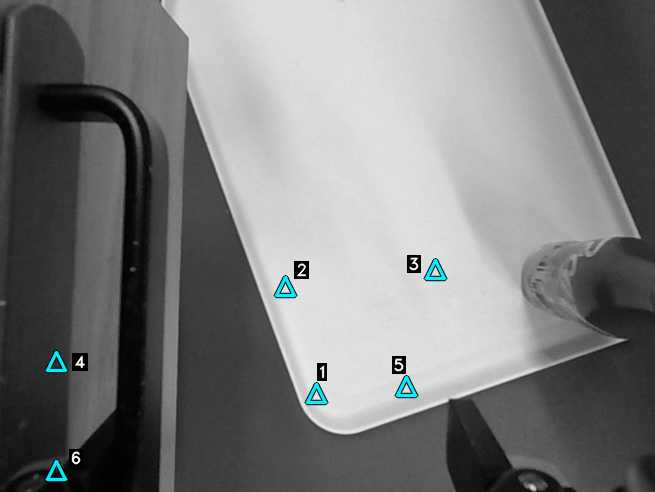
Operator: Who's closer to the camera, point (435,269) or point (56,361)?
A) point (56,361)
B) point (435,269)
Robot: A)
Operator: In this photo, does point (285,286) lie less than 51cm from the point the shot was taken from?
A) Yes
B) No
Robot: A)
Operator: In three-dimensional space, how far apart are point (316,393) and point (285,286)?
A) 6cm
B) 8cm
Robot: B)
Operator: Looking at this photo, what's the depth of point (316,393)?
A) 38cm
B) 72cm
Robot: A)
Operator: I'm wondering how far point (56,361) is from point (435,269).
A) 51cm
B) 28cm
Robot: B)
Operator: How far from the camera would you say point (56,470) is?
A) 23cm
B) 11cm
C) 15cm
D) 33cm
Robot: B)
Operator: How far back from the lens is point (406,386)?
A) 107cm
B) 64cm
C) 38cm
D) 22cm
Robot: C)
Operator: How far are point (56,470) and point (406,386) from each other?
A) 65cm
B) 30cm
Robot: B)
